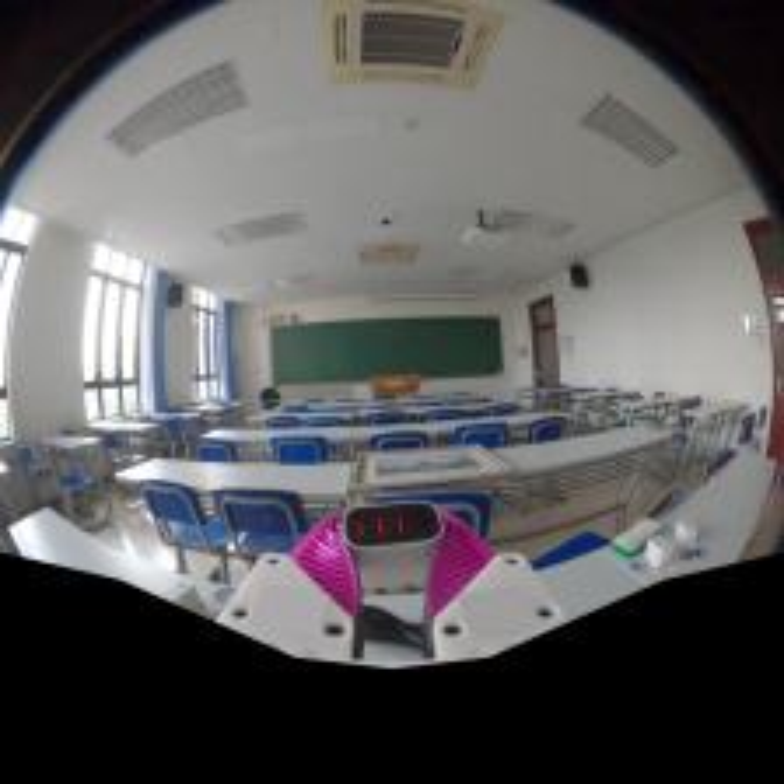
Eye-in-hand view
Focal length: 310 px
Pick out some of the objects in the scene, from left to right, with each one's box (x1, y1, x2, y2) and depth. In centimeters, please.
1. blue chair: [140, 480, 231, 584]; 97.3 cm
2. blue curtain: [144, 270, 168, 413]; 363.3 cm
3. blue chair: [196, 438, 238, 462]; 173.5 cm
4. blue chair: [210, 490, 308, 560]; 101.4 cm
5. blue curtain: [217, 301, 238, 402]; 615.9 cm
6. blue chair: [270, 438, 329, 466]; 195.3 cm
7. green chalkboard: [273, 318, 504, 385]; 720.3 cm
8. blue chair: [368, 430, 427, 452]; 188.0 cm
9. blue chair: [378, 494, 494, 539]; 89.7 cm
10. blue chair: [455, 420, 508, 448]; 191.8 cm
11. brown door: [528, 298, 560, 385]; 616.1 cm
12. blue chair: [528, 416, 567, 444]; 197.6 cm
13. blue chair: [532, 532, 609, 570]; 100.8 cm
14. black wall speaker: [570, 266, 588, 287]; 448.1 cm

